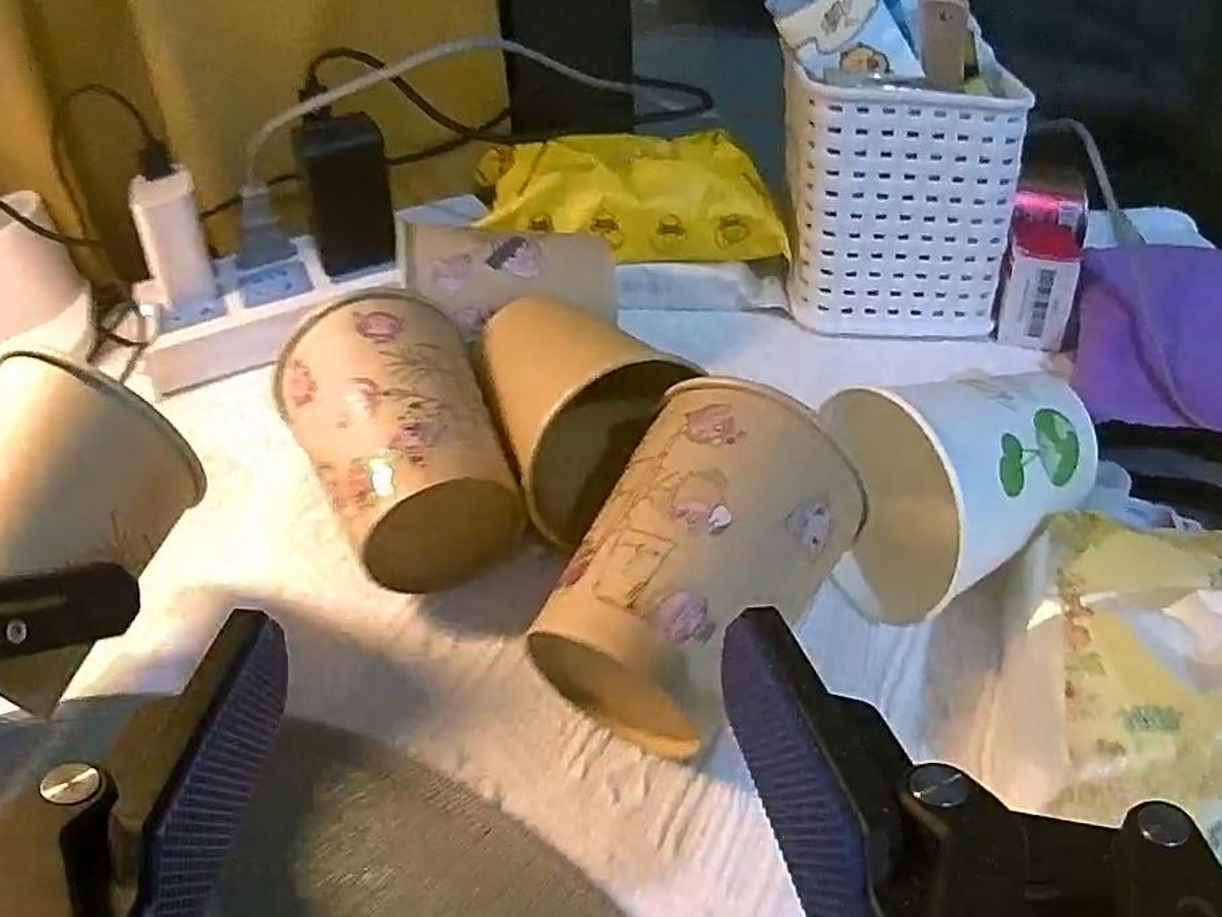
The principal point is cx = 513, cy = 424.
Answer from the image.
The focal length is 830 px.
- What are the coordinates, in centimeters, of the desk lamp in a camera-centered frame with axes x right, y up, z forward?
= (-26.0, 5.3, 38.1)
